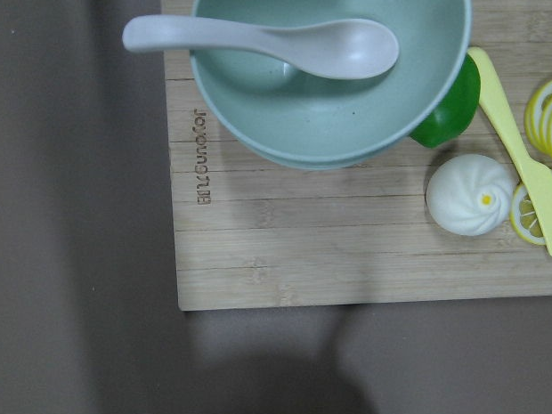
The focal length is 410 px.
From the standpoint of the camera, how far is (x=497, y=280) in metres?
0.33

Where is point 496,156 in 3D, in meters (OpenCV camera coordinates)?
(0.170, -0.039, 0.318)

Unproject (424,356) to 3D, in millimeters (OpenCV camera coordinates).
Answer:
(123, 124, 342)

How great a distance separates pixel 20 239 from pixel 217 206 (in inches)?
6.23

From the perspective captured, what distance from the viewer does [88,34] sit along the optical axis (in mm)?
305

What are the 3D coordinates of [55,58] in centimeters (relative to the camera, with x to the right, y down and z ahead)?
(-16.5, -11.1, 30.7)

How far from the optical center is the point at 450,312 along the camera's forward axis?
1.108ft

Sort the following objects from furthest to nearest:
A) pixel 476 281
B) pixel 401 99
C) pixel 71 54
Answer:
pixel 476 281, pixel 71 54, pixel 401 99

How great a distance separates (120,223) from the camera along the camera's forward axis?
1.056 ft

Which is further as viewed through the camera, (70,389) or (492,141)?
(70,389)

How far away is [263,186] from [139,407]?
0.21 metres

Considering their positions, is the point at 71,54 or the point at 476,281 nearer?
the point at 71,54

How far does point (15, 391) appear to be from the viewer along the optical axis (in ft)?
1.10

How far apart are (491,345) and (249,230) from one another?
0.22 meters

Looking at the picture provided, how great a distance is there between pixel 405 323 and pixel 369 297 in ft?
0.14

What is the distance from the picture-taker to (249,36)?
0.21 m

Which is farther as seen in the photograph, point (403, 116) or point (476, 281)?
point (476, 281)

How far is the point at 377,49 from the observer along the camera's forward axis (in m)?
0.24

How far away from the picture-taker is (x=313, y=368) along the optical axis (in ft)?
1.12

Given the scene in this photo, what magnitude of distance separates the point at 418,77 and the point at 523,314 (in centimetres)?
23.7

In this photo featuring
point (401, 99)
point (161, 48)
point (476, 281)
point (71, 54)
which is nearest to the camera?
point (161, 48)

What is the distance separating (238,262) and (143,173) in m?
0.10

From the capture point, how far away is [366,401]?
0.35m
